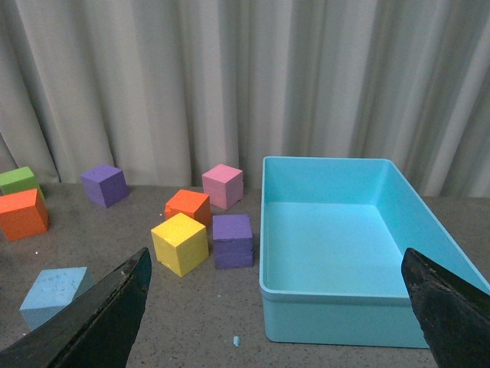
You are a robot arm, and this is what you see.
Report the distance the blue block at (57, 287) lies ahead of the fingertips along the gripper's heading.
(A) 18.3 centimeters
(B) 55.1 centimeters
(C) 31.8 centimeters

A

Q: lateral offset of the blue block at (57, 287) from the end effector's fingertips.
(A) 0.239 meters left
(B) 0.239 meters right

A

